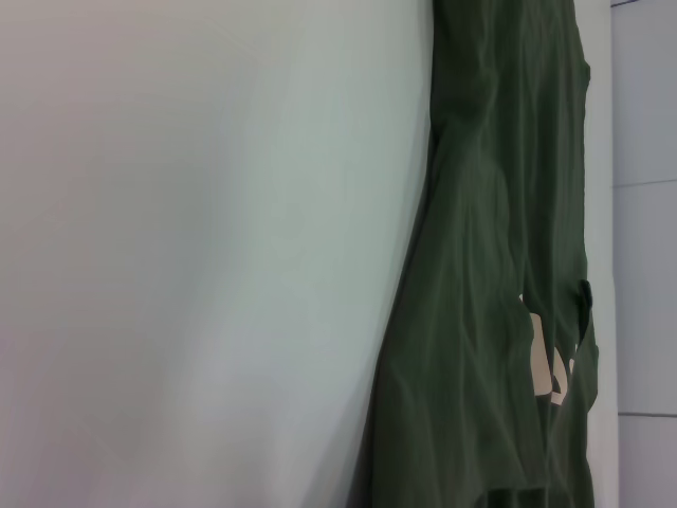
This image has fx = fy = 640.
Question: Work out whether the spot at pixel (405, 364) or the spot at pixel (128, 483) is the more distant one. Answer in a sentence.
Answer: The spot at pixel (405, 364) is farther.

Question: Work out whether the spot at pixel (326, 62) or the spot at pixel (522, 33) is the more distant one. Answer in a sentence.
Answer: The spot at pixel (522, 33) is farther.

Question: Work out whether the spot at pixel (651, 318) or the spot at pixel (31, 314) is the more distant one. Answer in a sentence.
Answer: The spot at pixel (651, 318) is farther.

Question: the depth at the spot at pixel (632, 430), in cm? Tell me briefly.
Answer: 93.2 cm.

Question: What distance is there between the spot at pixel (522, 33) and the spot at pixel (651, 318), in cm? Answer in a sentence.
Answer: It comes to 69.4 cm.

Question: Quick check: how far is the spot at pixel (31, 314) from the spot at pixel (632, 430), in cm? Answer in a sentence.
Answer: I'd say 97.8 cm.

